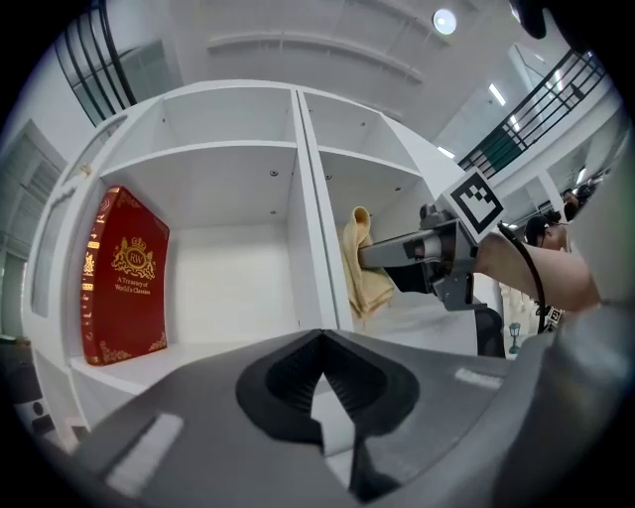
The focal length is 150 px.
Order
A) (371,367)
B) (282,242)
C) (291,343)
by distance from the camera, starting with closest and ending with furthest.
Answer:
1. (371,367)
2. (291,343)
3. (282,242)

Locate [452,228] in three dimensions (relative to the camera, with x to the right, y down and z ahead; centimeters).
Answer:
(14.0, -2.8, 12.4)

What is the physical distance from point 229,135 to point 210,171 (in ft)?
0.992

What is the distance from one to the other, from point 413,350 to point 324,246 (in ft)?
0.415

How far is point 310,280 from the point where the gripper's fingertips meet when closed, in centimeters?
7.2

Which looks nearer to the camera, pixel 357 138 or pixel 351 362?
pixel 351 362

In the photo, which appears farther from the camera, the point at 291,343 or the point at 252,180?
the point at 252,180

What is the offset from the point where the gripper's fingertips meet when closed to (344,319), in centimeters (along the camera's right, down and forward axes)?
(1.8, 1.2, 3.4)

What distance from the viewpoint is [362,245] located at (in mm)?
198

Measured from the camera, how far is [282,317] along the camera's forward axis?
13.57 inches

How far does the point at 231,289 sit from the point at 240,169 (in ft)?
0.885

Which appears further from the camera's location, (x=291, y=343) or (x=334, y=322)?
(x=334, y=322)

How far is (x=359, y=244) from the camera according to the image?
0.199 meters

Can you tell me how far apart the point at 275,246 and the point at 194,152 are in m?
0.276

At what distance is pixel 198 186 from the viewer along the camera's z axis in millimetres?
221

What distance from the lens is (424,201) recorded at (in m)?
0.294

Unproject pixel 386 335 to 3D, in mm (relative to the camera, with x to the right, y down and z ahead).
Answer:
(205, 245, 402)

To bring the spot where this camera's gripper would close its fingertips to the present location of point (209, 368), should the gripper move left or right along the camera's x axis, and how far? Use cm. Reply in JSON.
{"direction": "left", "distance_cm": 5.4}

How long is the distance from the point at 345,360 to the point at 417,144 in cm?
130.9

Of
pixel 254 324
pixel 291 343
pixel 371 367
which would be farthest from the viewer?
pixel 254 324

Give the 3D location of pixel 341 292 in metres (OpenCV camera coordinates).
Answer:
(0.024, 0.038, 0.152)

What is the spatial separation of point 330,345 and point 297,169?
0.232 m

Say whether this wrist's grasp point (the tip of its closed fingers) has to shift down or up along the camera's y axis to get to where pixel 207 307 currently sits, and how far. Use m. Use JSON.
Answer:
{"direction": "down", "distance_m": 0.071}

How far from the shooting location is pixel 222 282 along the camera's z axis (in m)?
0.330

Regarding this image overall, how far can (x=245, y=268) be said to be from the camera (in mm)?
356

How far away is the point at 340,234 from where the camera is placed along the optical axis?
0.457 meters

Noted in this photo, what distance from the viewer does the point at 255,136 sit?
1.262 feet
